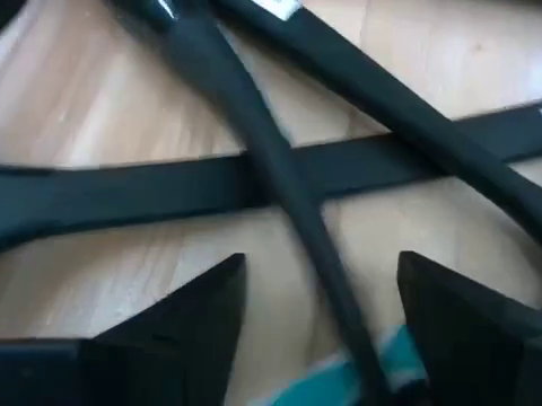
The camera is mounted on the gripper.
The z-distance from the camera to point (x=412, y=324) is 9.3 cm.
From the lens, the thin black handle seen at (x=306, y=227) is about 10.3 cm away.
Weighing point (x=463, y=84) against point (x=8, y=296) for camera distance, the nearer is point (x=8, y=296).
From where the picture was taken, point (x=77, y=273) is about 10.6 cm away.
In camera coordinates, point (x=405, y=31) has a depth of 14.6 cm.
The distance between the lens and point (x=290, y=372) is 10.1 cm.
Point (x=463, y=84) and the thin black handle seen at (x=306, y=227) sit about 9.2 cm from each other.
A straight line from point (x=444, y=211) to point (x=8, y=296) would be 13.4 cm long.
